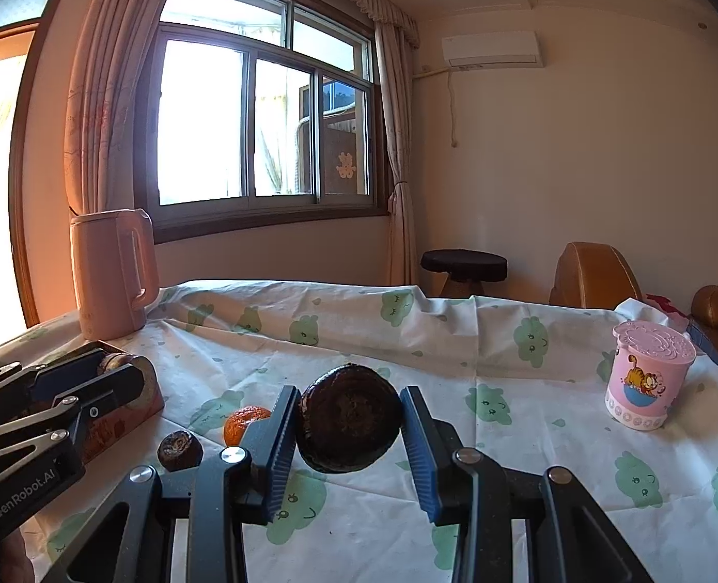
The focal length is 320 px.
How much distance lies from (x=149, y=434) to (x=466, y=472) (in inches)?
10.94

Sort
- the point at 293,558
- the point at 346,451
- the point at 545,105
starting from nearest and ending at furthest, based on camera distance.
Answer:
the point at 346,451, the point at 293,558, the point at 545,105

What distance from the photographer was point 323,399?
0.340 feet

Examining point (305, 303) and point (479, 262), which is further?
point (479, 262)

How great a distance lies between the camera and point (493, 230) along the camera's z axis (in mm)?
2270

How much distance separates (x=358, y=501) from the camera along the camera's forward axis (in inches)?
6.89

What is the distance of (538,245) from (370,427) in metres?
2.423

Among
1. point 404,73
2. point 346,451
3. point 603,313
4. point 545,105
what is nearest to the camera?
point 346,451

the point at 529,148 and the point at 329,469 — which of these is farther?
the point at 529,148

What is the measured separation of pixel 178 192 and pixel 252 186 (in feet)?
1.287

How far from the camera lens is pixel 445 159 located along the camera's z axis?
2.350 meters

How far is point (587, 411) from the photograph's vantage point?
242 millimetres

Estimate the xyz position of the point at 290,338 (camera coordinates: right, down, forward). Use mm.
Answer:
(-91, 62, 414)

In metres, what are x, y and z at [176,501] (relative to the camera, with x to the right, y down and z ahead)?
(-0.046, 0.052, 0.057)

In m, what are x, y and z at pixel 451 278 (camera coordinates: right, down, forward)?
(0.618, -0.091, 2.068)

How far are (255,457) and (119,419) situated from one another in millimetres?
240

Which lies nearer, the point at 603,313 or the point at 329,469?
the point at 329,469

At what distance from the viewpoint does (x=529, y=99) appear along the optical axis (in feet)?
5.959

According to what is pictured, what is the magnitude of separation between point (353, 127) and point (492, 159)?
42.41 inches

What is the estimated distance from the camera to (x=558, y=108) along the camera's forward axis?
170.7 cm

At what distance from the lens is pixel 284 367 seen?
34.9 centimetres

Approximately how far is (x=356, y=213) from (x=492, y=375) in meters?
1.894

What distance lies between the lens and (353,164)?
2.189 meters
